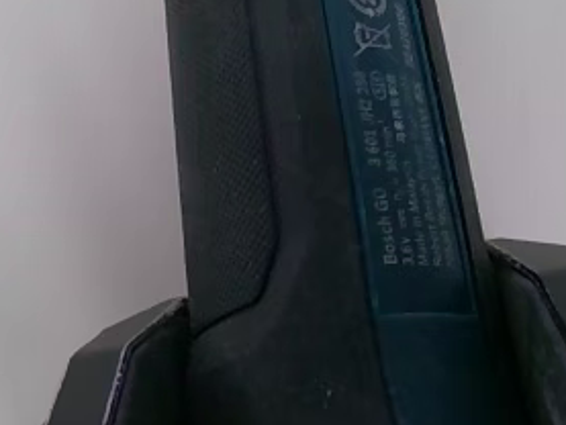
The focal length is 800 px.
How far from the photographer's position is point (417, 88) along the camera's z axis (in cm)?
8.6

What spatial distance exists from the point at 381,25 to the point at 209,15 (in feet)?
0.064

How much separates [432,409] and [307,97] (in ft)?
0.111

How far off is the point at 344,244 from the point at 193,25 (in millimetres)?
33

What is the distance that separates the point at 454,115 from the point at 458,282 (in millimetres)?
18

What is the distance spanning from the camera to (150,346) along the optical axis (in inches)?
3.18

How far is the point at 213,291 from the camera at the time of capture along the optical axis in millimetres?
85

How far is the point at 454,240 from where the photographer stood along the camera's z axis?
0.082 metres

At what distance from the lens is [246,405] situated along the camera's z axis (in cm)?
7.8

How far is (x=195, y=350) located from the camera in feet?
0.279

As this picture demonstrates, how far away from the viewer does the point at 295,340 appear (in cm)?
7.8

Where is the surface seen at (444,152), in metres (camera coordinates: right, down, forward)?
(0.017, -0.006, 0.084)

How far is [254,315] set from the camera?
81 millimetres

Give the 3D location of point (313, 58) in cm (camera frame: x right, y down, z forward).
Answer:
(0.3, -1.6, 8.5)

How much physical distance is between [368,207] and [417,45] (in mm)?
20

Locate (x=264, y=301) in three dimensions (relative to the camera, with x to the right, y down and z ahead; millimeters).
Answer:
(-2, 9, 81)

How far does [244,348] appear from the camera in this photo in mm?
80
